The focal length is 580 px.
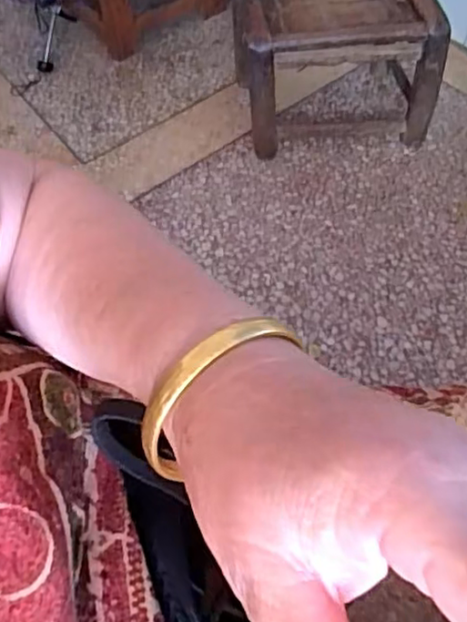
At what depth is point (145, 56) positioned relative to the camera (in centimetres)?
140.0

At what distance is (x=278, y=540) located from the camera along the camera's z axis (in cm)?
15.0

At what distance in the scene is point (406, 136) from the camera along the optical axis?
1.17 m

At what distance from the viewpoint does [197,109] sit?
128.1cm

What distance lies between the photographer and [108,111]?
128.0cm

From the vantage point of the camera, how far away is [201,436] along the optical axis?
0.17 meters

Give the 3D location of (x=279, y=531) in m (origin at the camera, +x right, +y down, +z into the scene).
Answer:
(0.011, 0.046, 0.150)

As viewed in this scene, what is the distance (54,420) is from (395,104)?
117.9 cm

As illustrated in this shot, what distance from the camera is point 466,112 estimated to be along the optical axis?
1.24 metres

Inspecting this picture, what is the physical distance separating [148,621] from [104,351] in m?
0.12

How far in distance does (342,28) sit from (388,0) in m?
0.12

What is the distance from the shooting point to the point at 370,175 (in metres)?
1.15

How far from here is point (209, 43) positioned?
1.41 meters

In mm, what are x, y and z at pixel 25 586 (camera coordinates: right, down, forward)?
(-77, 95, 248)

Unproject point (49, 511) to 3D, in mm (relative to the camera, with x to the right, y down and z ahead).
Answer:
(-73, 72, 259)
